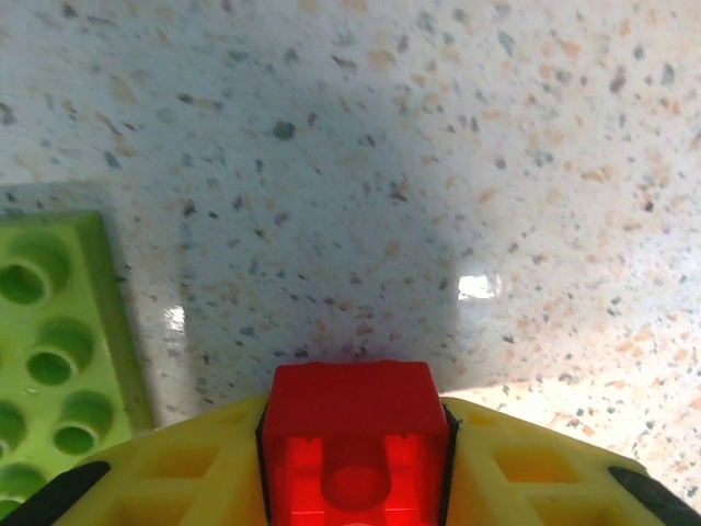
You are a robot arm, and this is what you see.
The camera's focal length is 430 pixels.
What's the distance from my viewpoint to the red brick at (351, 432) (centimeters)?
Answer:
7.1
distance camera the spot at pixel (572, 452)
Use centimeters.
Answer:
6.5
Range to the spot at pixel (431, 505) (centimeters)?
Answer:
7.8
